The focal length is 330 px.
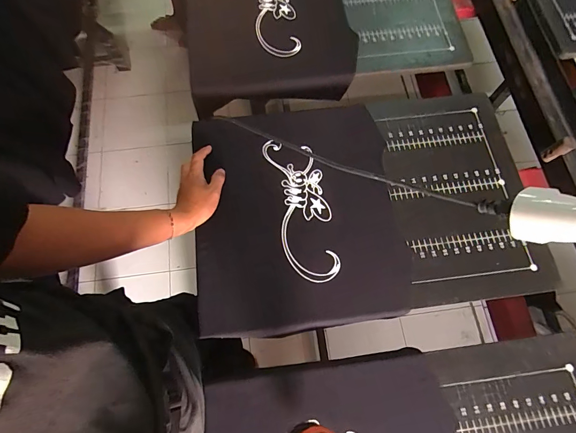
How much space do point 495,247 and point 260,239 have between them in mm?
408

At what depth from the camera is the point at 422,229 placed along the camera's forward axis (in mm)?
583

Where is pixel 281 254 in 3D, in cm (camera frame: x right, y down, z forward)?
(-1.1, 6.4, 57.0)

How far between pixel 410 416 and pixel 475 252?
285mm

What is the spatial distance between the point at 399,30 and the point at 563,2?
1.364 feet

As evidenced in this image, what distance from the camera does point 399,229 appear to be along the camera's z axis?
23.08 inches

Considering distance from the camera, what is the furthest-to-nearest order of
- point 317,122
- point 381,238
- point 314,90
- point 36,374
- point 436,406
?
point 314,90 → point 317,122 → point 381,238 → point 436,406 → point 36,374

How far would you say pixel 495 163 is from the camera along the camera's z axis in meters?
0.629

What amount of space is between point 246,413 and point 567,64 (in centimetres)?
95.8

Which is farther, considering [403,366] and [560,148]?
[560,148]

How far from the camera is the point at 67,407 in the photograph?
0.843ft

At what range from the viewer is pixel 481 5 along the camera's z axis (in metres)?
0.803

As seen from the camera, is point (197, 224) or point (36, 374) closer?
point (36, 374)

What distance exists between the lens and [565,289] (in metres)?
1.457

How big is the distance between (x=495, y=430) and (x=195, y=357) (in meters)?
0.459

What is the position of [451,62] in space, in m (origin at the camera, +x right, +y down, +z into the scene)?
(0.357, -0.336, 0.729)

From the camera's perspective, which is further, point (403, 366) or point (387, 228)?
point (387, 228)

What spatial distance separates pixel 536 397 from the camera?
0.507 m

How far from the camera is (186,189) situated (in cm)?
56.1

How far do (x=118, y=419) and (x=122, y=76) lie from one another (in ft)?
6.921

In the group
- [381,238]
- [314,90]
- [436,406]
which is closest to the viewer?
[436,406]

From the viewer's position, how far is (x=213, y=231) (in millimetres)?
580

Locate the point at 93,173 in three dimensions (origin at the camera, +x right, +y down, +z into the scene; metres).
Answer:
(-1.033, -0.229, 1.776)
